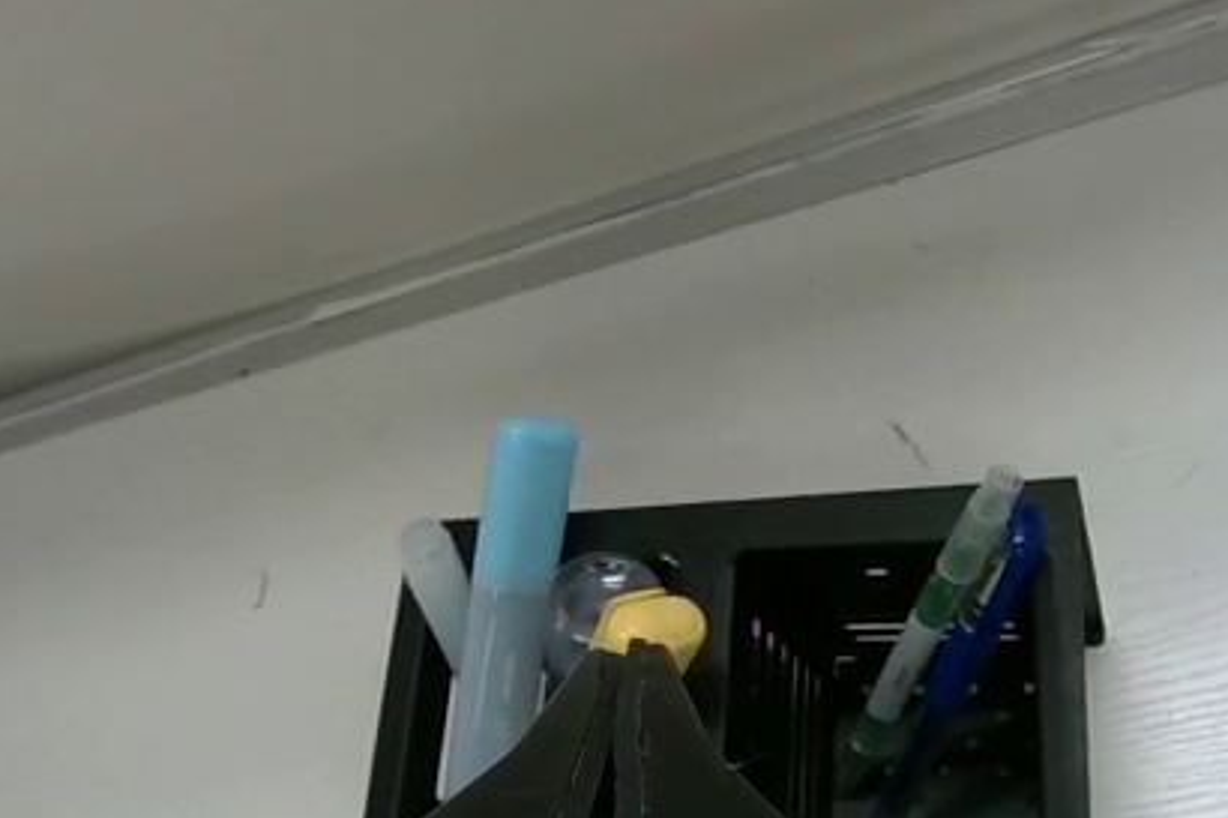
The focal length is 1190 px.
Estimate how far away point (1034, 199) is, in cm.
45.9
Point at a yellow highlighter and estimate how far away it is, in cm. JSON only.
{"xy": [648, 615], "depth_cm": 26.1}
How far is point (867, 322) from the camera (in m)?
0.47
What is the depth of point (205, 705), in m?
0.52
